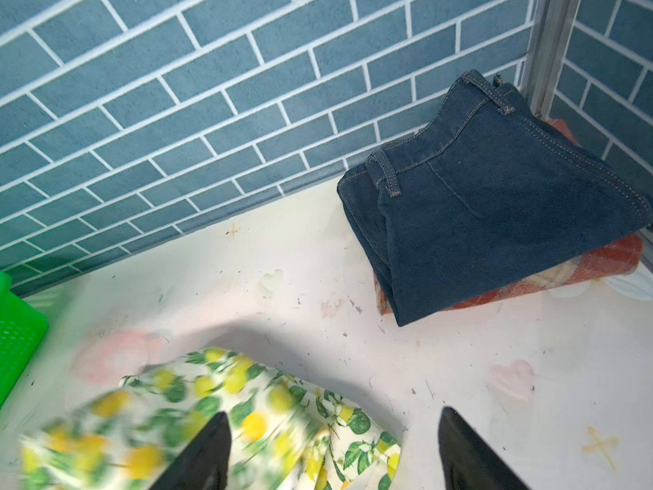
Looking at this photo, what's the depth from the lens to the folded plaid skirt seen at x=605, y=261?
256 millimetres.
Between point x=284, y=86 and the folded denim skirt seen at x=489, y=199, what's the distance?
299 millimetres.
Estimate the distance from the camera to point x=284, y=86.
407 millimetres.
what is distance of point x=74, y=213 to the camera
507 millimetres.
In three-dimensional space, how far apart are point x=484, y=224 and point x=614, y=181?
103 millimetres.
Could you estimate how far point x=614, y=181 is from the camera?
241 millimetres.
